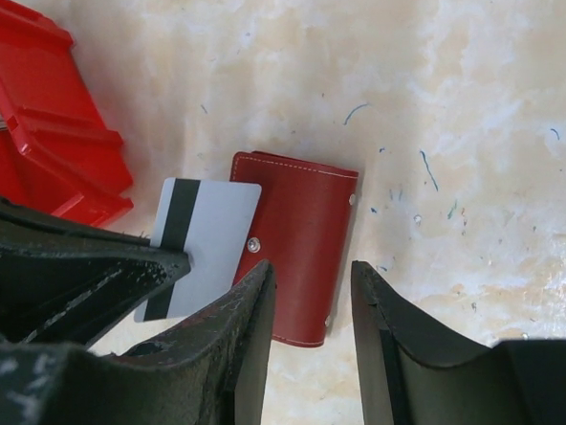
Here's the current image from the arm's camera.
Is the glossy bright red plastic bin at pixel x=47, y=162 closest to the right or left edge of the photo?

left

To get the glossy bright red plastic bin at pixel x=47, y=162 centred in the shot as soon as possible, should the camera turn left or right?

left

